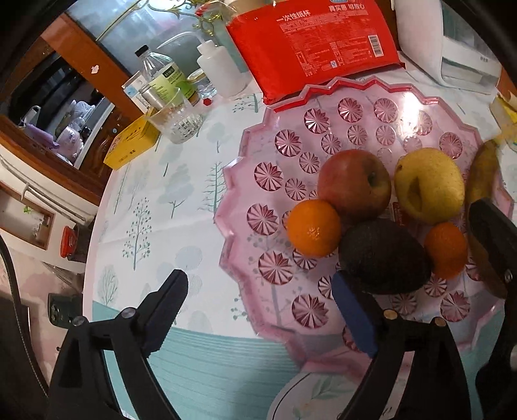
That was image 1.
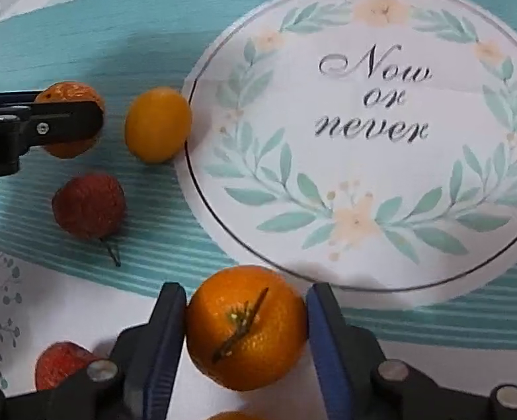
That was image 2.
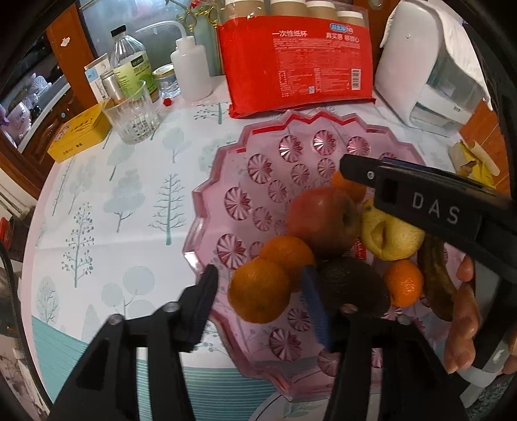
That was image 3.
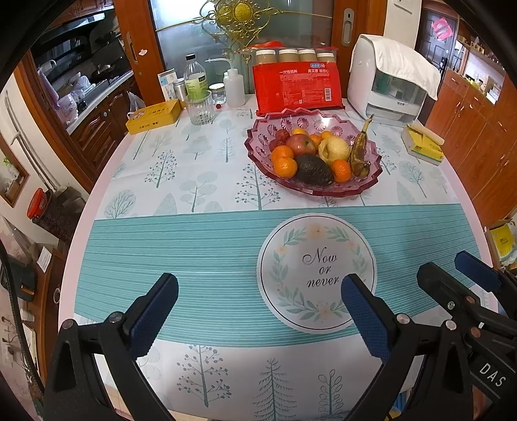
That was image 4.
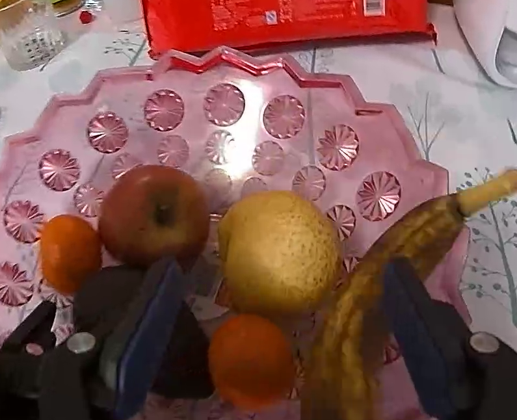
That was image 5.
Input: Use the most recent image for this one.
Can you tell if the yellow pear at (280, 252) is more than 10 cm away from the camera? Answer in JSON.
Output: {"value": true}
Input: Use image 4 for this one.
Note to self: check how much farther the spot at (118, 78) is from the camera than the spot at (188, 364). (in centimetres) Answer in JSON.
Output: {"value_cm": 93.6}
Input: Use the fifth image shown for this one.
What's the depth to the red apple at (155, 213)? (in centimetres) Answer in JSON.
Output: {"value_cm": 20.6}
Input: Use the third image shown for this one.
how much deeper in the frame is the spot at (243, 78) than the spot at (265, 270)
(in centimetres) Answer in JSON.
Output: {"value_cm": 11.5}
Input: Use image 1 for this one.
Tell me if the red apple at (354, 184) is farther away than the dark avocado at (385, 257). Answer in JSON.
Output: {"value": true}
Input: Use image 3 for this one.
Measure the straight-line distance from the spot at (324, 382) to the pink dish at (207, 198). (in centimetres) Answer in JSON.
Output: {"value_cm": 16.2}
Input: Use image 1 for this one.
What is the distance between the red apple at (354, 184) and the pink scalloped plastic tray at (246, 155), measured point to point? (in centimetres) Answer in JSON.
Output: {"value_cm": 9.8}
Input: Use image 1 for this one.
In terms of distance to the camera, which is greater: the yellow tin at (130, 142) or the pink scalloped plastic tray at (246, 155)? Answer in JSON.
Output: {"value": "yellow tin"}
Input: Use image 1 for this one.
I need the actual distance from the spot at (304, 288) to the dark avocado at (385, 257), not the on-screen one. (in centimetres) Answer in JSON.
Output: {"value_cm": 6.4}
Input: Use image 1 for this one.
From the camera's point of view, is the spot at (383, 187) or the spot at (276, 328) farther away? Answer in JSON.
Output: {"value": "spot at (383, 187)"}
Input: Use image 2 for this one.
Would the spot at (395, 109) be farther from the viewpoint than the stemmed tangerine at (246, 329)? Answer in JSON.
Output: {"value": true}
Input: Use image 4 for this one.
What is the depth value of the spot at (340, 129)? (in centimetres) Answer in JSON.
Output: {"value_cm": 41.2}
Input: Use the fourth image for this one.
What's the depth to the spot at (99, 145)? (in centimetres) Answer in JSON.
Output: {"value_cm": 106.3}
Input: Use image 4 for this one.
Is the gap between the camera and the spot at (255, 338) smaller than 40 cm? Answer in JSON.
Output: {"value": true}
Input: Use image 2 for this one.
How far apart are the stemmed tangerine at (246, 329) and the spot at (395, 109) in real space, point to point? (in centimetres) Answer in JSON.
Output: {"value_cm": 12.9}
